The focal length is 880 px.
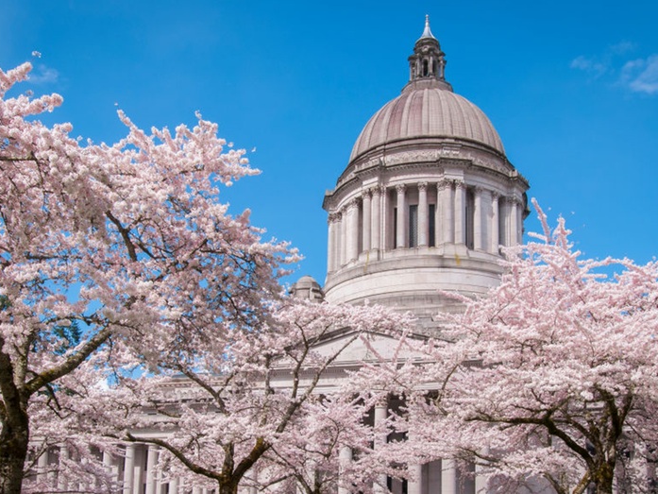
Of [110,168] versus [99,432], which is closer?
[110,168]

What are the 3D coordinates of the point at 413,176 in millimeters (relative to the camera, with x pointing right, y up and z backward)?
(5586, 4656, -57606)

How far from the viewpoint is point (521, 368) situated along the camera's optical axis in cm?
1951

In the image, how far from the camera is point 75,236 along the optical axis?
13070mm

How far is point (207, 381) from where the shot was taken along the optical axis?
27.1 metres

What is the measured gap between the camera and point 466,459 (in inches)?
887

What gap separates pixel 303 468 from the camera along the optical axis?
90.7ft

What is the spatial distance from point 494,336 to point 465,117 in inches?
1657

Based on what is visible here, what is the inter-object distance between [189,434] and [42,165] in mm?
12697

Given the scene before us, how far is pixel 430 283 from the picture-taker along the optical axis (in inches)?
2133

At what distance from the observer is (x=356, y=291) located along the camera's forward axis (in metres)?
56.1

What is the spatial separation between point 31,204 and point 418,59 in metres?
54.8

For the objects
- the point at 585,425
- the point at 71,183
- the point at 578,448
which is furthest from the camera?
the point at 585,425

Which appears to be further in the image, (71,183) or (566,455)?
(566,455)

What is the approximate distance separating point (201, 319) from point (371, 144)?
46.6 metres

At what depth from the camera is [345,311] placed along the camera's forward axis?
26.7 m

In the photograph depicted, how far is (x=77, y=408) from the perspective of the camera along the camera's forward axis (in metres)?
24.3

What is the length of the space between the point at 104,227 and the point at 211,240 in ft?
9.32

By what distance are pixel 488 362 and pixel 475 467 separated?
2160 centimetres

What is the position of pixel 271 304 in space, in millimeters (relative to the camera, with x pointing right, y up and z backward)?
(-1364, -1364, -20747)

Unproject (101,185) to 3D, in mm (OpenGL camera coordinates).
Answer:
(-3444, 929, -13250)

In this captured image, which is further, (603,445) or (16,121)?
(603,445)

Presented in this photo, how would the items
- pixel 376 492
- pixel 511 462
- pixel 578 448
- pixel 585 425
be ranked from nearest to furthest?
pixel 578 448 < pixel 511 462 < pixel 585 425 < pixel 376 492
